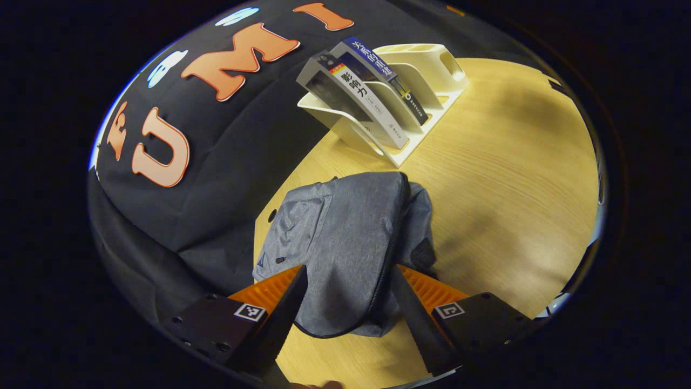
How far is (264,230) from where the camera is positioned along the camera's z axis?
587 millimetres

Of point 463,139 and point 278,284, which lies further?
point 463,139

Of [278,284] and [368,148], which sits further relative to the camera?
[368,148]

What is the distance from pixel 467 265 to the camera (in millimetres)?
137

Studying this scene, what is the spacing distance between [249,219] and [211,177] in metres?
0.295

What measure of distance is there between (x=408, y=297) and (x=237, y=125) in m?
0.672

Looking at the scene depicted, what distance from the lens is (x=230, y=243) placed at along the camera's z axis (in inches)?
28.16

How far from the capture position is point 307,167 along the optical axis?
59.6cm

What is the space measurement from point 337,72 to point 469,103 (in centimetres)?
26.3

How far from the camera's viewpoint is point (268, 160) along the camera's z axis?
2.017 ft

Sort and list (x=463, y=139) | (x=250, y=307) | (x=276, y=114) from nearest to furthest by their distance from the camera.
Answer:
(x=250, y=307)
(x=463, y=139)
(x=276, y=114)

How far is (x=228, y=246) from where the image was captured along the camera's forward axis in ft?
2.330

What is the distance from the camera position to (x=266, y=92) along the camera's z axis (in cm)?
44.3

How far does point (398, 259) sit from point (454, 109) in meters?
0.328

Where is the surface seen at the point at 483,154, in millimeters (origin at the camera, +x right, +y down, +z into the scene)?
(197, -71, 178)

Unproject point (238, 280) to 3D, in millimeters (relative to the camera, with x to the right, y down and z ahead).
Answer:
(-570, 501, 701)

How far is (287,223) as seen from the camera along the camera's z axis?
381 mm
